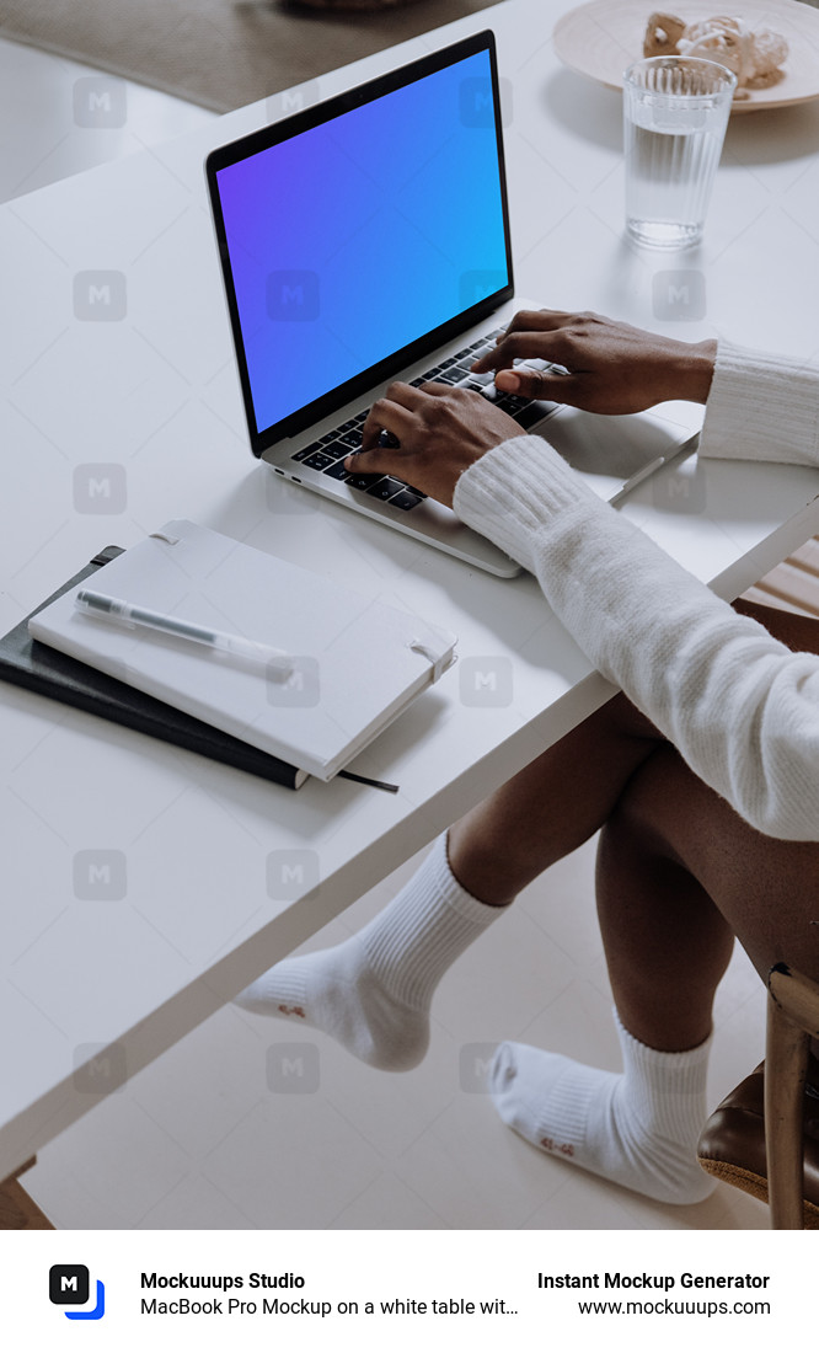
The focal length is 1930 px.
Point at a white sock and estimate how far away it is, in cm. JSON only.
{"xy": [381, 971], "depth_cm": 147.9}
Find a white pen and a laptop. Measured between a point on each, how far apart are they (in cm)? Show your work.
White pen: at (182, 631), depth ≈ 108.1 cm
Laptop: at (389, 287), depth ≈ 128.7 cm
Difference in the image plane ≈ 26.0 cm
Depth difference = 128.7 - 108.1 = 20.6 cm
Distance = √(difference in the image plane² + depth difference²) = √(26.0² + 20.6²) = 33.2 cm
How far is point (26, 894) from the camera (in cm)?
99.0
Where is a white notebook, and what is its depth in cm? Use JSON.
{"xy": [265, 610], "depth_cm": 110.0}
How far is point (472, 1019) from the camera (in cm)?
163.7
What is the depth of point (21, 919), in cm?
98.1
